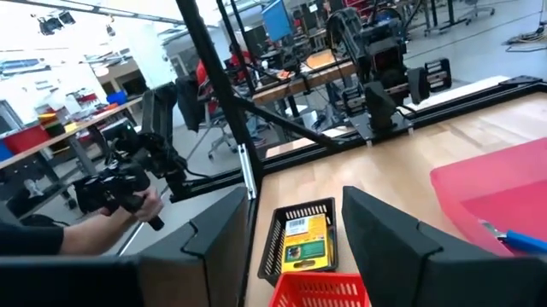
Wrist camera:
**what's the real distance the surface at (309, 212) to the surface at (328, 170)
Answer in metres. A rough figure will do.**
Roughly 0.21 m.

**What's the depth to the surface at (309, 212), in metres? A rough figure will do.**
Maybe 0.49 m.

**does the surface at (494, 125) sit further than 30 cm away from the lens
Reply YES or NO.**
YES

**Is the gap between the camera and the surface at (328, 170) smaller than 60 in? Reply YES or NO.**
YES

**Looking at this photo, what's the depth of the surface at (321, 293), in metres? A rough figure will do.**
The depth is 0.34 m.

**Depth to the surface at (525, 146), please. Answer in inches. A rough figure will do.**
Roughly 16 in from the viewpoint.

